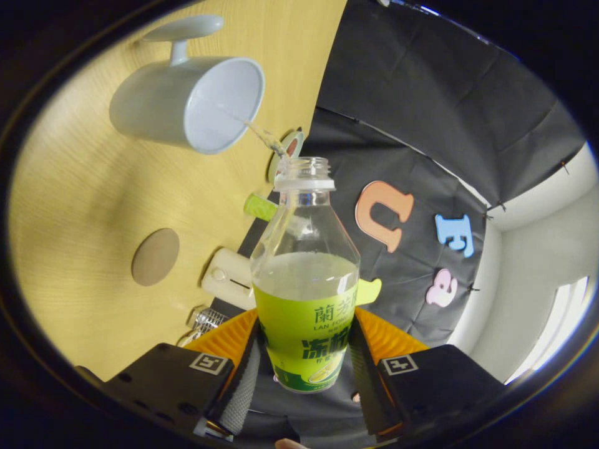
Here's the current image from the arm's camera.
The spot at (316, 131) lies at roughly 0.814m from the camera.
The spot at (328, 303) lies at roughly 0.087m from the camera.
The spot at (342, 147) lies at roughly 0.822m from the camera.
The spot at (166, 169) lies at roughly 0.184m from the camera.
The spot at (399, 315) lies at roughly 0.805m from the camera.
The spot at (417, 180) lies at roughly 0.871m from the camera.
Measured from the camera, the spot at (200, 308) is 0.478m away.
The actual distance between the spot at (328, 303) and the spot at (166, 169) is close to 0.223m.
